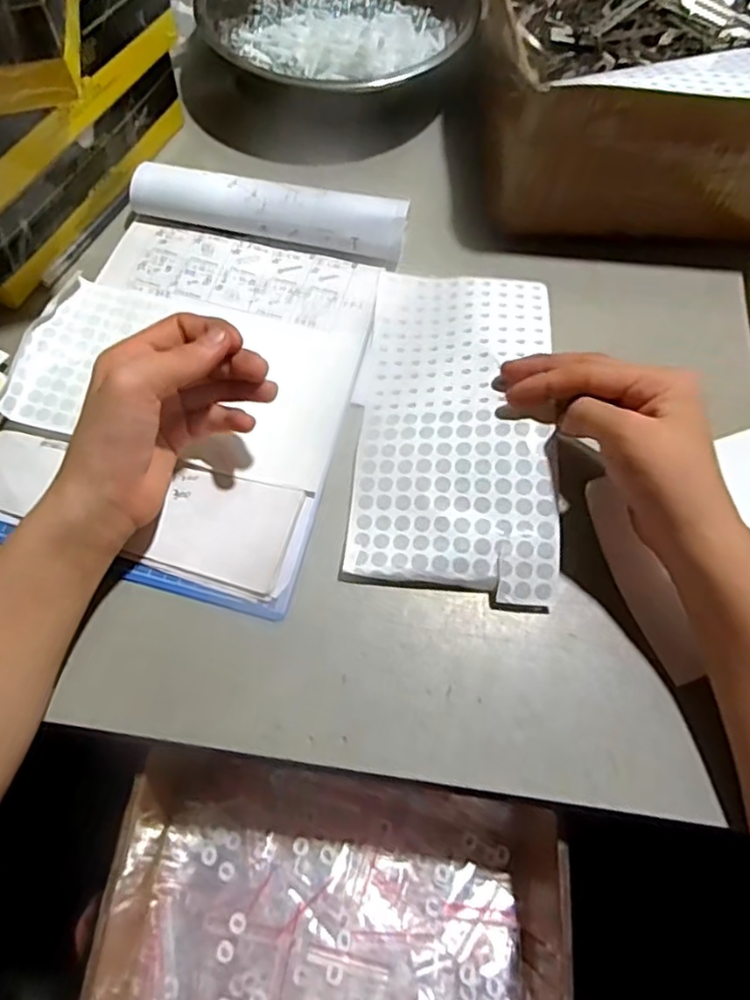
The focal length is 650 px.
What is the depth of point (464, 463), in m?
0.423
